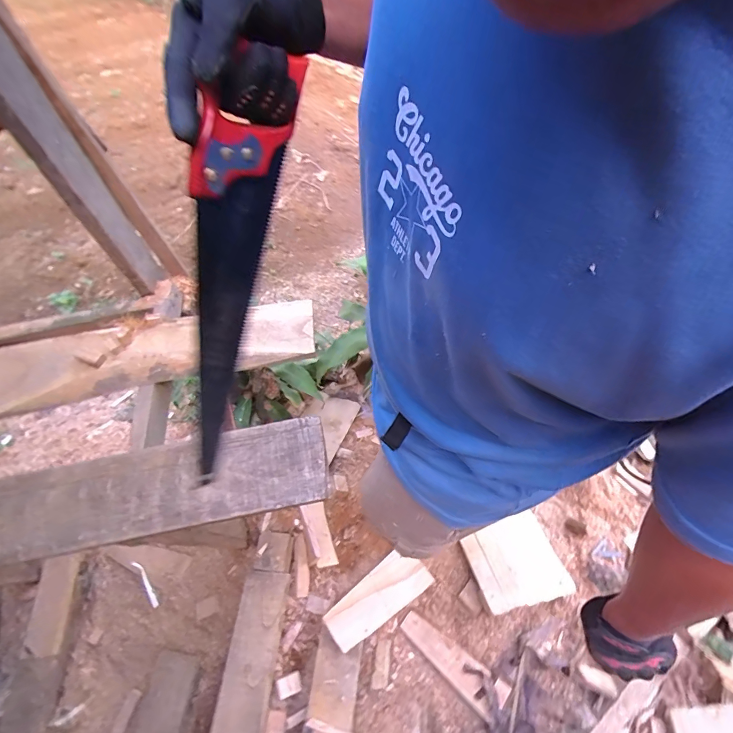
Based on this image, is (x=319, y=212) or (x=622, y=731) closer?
(x=622, y=731)

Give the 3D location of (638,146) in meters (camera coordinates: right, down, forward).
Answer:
(0.102, -0.083, 0.146)

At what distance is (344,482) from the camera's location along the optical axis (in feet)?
4.320

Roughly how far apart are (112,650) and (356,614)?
0.745m

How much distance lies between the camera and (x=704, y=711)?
1.010m

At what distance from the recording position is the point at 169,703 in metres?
1.029

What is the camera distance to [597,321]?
18.4 centimetres

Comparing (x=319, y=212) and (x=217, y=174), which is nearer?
(x=217, y=174)

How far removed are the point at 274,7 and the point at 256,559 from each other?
120.8 centimetres

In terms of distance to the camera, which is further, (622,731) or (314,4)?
(622,731)

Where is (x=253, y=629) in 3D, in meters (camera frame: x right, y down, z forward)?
(-0.298, 0.693, 1.025)

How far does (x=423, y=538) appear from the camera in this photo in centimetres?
60.3

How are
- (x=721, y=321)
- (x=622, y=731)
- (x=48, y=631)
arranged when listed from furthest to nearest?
(x=48, y=631) > (x=622, y=731) > (x=721, y=321)

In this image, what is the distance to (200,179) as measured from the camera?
0.330 meters

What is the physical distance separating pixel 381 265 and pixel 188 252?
2.650 meters

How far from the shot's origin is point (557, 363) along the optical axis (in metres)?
0.215

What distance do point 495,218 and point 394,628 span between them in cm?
120.9

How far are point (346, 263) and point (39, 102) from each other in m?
2.077

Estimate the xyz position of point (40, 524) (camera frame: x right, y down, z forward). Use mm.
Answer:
(-567, 276, 675)

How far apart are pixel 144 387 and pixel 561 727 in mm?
1322

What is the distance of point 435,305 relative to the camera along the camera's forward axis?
0.912ft

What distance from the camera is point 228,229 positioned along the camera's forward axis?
0.366m

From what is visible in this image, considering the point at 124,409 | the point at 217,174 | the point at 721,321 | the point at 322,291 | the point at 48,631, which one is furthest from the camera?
the point at 322,291
